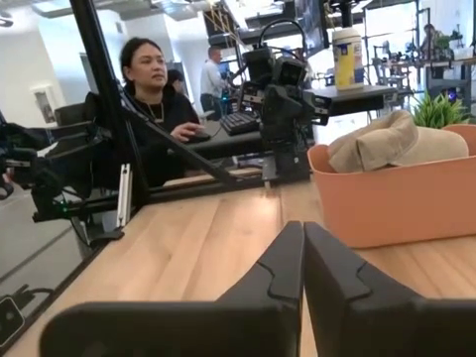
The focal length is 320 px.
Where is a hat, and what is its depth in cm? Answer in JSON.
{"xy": [391, 143], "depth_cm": 38.7}
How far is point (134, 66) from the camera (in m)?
1.282
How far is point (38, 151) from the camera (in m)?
0.749
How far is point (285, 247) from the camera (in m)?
0.083
